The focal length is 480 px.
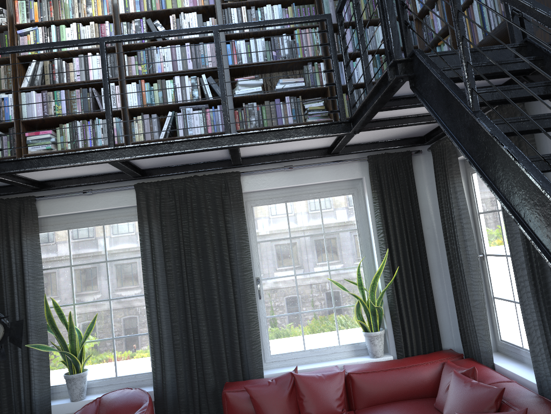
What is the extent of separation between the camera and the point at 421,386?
12.3 feet

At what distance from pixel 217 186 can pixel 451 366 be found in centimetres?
234

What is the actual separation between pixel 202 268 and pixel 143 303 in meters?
0.67

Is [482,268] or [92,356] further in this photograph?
[92,356]

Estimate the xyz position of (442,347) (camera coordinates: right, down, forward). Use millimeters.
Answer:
(1453, 1390, 4161)

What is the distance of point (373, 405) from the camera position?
12.3 feet

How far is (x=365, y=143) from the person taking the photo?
435 centimetres

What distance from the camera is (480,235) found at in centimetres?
392

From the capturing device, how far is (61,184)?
4.22m

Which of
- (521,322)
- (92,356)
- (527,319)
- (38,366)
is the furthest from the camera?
(92,356)

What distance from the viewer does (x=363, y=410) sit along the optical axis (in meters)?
3.68

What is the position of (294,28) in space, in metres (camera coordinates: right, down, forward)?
(0.17, -1.42, 4.24)

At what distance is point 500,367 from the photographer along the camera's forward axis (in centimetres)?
351

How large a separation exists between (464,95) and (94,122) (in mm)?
3258

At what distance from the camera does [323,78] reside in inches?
166

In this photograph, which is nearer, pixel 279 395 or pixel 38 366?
pixel 279 395

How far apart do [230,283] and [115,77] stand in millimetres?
2039

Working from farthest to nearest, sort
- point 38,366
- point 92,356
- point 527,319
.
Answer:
point 92,356, point 38,366, point 527,319

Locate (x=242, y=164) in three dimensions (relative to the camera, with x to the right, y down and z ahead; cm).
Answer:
(-30, -21, 430)

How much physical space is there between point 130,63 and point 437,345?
11.9 feet

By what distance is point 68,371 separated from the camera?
13.9 ft

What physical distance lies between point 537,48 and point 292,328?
3.04 m

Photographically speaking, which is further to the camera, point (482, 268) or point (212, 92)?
point (212, 92)
